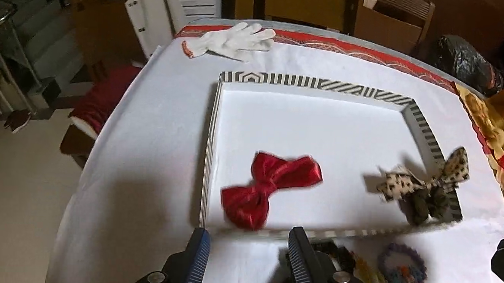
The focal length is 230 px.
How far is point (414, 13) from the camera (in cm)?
62.0
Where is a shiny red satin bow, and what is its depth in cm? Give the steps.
Location: (268, 188)
Opposite edges: (226, 216), (303, 156)
Span in the image = √((303 − 226)² + (216 − 156)²) = 98 px
Physical span ≈ 10.5 cm
Depth = focal length × physical span / span in the image = 230 × 10.5 / 98 = 24.6 cm
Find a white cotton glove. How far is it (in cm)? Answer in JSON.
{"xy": [230, 39], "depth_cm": 41.4}
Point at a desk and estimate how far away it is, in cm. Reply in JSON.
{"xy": [158, 131], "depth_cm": 29.6}
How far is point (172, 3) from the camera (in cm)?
68.9
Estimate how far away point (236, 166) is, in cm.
27.2
